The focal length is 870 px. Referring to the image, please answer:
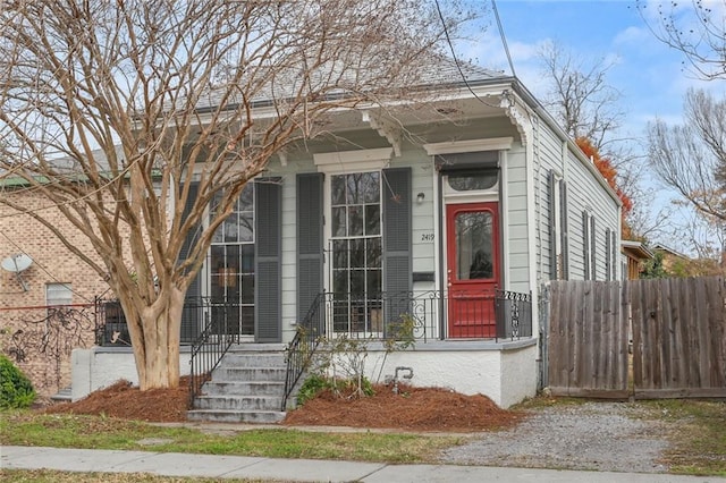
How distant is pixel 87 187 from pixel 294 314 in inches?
156

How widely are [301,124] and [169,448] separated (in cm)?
451

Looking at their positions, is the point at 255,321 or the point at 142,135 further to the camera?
the point at 255,321

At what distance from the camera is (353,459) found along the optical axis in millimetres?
8188

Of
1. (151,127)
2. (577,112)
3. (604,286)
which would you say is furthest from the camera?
(577,112)

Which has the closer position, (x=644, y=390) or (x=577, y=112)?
(x=644, y=390)

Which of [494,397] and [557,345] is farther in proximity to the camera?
[557,345]

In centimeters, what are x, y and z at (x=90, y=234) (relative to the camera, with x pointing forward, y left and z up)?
(1154, 362, 10)

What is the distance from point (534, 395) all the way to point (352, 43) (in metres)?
6.17

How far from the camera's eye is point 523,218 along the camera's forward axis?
13.3 m

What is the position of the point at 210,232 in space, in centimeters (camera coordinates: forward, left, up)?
(1195, 210, 12)

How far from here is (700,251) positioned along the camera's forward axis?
116 feet

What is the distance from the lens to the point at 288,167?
48.3ft

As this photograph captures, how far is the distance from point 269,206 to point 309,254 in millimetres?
1103

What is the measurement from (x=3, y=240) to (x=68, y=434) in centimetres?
1293

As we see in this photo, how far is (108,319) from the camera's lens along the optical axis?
46.6 feet

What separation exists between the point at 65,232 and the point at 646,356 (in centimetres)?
1411

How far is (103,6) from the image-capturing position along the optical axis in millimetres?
10664

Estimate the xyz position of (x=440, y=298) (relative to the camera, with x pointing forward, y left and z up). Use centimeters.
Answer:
(1249, -112, -82)

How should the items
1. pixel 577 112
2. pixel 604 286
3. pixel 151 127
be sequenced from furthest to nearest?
1. pixel 577 112
2. pixel 604 286
3. pixel 151 127

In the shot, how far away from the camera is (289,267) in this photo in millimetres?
14578

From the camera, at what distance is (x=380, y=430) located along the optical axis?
10.3 metres

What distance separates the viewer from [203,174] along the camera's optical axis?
38.9ft
